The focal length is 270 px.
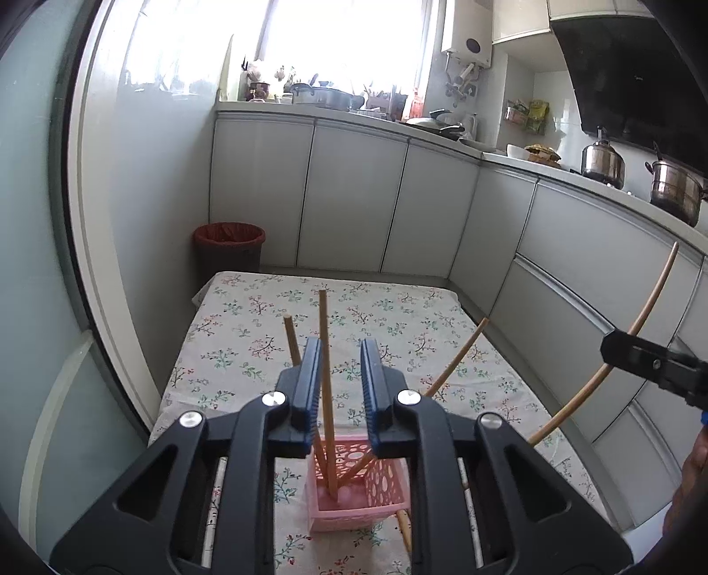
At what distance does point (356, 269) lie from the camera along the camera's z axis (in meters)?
1.266

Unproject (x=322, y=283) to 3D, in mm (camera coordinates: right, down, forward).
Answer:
(-44, 10, 628)

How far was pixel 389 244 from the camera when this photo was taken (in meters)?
1.236

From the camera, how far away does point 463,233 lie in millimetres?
1274

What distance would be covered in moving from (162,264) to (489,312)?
1.228 metres

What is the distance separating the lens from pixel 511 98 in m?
1.164

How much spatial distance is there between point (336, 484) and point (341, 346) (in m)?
0.259

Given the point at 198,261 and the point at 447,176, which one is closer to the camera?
the point at 198,261

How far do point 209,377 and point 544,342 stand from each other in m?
1.005

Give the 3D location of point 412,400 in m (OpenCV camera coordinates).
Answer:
(0.022, 0.037, 0.076)

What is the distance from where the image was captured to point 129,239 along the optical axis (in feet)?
1.379

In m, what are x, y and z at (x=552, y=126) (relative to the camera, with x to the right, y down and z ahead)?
(1.274, -0.922, 1.074)

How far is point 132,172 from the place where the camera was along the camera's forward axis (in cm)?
38.5

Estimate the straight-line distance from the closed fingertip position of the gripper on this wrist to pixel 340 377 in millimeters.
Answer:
285

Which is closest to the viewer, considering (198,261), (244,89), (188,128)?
(188,128)

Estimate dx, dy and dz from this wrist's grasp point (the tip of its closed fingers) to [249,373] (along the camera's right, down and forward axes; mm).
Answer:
(-134, 102, 231)

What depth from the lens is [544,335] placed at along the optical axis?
2.478 feet

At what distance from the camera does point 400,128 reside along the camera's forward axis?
3.220 ft

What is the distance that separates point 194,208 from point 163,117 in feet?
1.350

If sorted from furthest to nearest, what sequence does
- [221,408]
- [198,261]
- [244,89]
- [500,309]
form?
[244,89], [500,309], [198,261], [221,408]

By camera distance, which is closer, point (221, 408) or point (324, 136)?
point (221, 408)

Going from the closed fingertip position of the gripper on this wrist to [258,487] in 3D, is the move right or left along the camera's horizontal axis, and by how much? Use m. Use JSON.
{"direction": "left", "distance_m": 0.018}

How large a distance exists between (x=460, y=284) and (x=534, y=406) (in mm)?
988

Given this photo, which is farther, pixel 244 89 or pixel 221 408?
pixel 244 89

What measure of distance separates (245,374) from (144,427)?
18.4 cm

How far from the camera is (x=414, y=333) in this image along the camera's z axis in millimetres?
521

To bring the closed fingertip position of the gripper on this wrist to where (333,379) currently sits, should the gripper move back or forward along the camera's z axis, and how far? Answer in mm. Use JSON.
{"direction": "forward", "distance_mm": 255}
